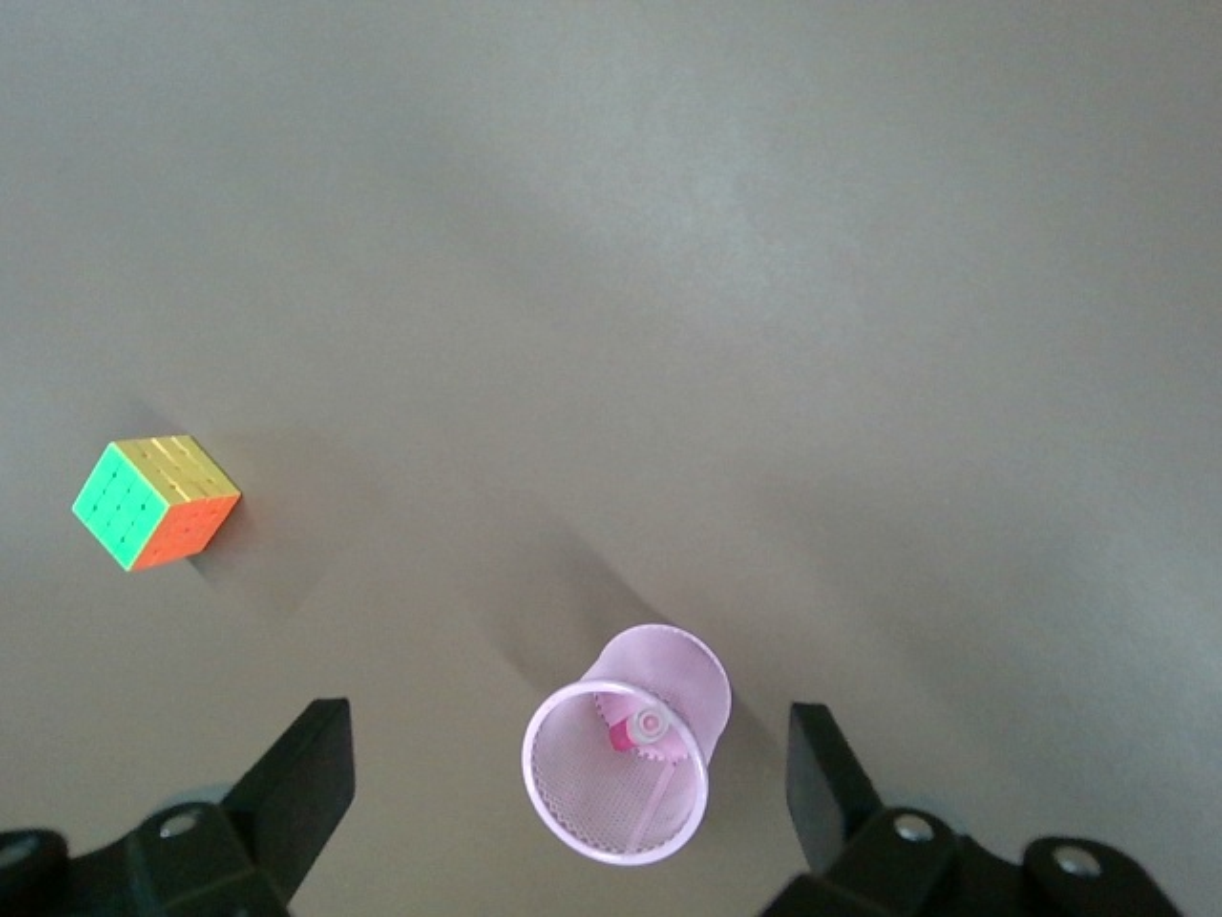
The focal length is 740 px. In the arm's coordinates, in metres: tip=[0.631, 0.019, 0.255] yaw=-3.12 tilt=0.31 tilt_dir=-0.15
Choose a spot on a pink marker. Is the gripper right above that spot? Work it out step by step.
Pink marker: pixel (644, 725)
Spot straight below the gripper: (739, 560)
Error right in the image ≈ -0.056 m
Error up in the image ≈ -0.098 m
Image right, in the arm's axes = (cos(yaw), sin(yaw)) = (cos(-3.12), sin(-3.12)) = (-1.000, -0.022)
Image up, in the arm's axes = (-sin(yaw), cos(yaw)) = (0.022, -1.000)
Move = error right * image right + error up * image up = -0.056 * (-1.000, -0.022) + (-0.098) * (0.022, -1.000) = (0.054, 0.099) m
Target = tip + move = (0.631, 0.019) + (0.054, 0.099) = (0.685, 0.118) m
Length of the move = sqrt(0.054^2 + 0.099^2) = 0.113 m
Lined up (within 0.02 m)? 0.113 >= 0.02, so no
